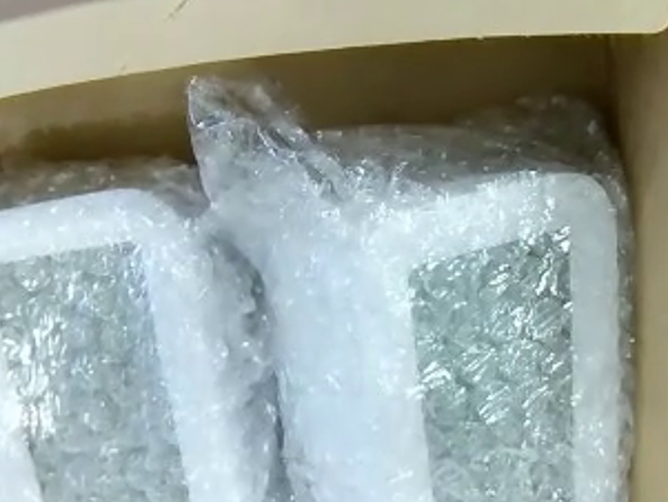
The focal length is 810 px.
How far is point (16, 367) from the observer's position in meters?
0.19

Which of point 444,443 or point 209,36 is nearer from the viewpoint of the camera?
point 209,36

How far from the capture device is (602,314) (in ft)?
0.58

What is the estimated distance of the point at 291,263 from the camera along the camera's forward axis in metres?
0.17

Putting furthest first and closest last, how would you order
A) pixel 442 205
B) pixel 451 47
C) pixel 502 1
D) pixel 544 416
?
pixel 451 47 → pixel 544 416 → pixel 442 205 → pixel 502 1

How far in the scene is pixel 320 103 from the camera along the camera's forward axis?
22.0 centimetres

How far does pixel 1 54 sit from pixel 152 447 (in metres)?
0.10

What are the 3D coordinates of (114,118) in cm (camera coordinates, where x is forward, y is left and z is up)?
(22.8, 6.4, 3.9)

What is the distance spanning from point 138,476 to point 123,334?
0.120 ft

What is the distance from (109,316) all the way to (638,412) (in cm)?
13.1

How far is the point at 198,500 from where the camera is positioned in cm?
19.4

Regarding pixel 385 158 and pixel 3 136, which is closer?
pixel 385 158

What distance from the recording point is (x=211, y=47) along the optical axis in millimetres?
134

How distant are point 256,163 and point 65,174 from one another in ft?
0.20

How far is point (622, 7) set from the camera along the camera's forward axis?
0.12 meters

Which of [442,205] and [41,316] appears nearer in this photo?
[442,205]

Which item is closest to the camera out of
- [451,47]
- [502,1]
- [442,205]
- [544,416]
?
[502,1]

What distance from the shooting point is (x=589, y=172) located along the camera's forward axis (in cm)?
17.0

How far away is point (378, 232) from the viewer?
0.516ft

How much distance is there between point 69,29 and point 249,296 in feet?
0.26

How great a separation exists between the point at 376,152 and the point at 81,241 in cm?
7.3

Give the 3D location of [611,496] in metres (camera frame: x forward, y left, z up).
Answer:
(0.190, -0.070, -0.062)

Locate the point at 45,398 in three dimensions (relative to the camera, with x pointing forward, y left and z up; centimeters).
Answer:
(19.1, 7.3, -3.5)
